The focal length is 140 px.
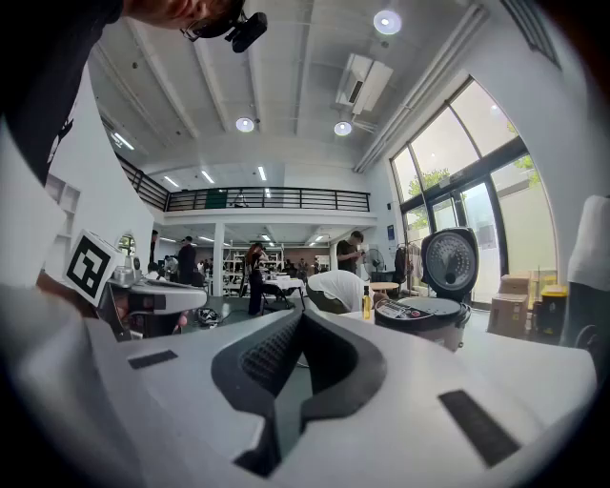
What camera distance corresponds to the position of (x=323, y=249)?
23.515 feet

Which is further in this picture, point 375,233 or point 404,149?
point 375,233

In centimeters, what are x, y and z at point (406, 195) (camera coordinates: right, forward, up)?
(297.3, 364.4, 132.9)

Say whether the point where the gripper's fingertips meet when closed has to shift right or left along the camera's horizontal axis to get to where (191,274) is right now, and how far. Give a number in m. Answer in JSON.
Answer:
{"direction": "left", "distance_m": 2.488}

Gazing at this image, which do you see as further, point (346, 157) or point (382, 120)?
point (346, 157)

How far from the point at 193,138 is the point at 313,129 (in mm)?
4707

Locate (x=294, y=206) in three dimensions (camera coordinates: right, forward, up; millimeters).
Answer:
(-403, 4725, 1154)

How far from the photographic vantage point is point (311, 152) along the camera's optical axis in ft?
16.229

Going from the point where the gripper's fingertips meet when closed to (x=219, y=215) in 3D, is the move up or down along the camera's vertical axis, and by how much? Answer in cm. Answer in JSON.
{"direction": "up", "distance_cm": 84.0}

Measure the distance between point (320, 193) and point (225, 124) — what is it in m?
4.125

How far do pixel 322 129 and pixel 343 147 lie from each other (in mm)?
1264

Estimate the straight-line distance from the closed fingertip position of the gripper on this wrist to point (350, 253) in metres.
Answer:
2.438

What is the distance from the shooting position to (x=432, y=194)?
2.686 metres

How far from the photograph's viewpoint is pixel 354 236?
2.425m

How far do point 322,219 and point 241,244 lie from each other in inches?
160.69

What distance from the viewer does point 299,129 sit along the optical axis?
173.15 inches

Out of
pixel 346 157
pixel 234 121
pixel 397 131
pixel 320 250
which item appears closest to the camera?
pixel 397 131

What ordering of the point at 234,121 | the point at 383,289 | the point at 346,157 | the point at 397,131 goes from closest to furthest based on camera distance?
the point at 383,289 < the point at 397,131 < the point at 234,121 < the point at 346,157

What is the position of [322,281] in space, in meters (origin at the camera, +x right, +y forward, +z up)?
(0.161, 1.357, -0.398)

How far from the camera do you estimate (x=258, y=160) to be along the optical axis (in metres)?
4.758

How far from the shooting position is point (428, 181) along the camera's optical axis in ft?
9.163

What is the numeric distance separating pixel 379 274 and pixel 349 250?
2415 millimetres

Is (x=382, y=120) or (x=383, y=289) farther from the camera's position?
(x=382, y=120)

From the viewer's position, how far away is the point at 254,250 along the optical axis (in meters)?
2.841

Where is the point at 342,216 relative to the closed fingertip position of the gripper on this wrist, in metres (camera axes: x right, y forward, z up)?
(1.216, 4.520, 0.843)

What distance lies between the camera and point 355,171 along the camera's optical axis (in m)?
5.149

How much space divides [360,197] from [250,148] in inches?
179.82
